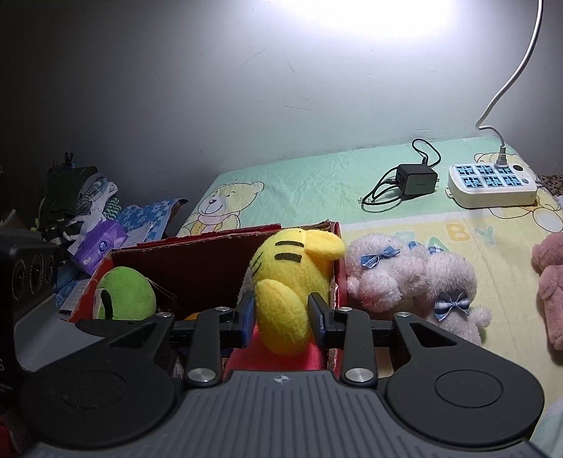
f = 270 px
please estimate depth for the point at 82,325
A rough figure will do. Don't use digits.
Thirteen centimetres
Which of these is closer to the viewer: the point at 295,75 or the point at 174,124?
The point at 295,75
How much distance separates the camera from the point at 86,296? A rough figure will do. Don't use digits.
Twenty-six centimetres
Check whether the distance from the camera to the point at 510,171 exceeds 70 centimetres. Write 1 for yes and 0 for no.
0
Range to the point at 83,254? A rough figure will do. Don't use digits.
Fifty-three centimetres
